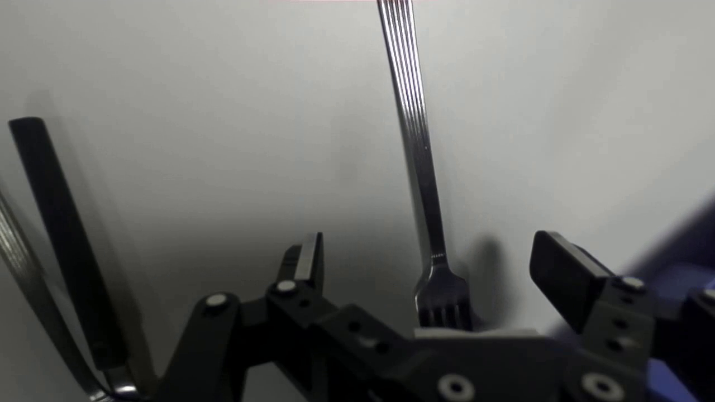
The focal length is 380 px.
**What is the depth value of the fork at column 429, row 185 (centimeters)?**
17.5 centimeters

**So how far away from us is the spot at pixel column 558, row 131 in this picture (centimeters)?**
17.7 centimeters

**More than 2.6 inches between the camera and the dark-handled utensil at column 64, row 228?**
Yes

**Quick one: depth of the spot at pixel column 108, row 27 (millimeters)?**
153 millimeters

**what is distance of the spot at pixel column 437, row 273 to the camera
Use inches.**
7.2 inches

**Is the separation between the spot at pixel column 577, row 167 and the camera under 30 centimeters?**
Yes

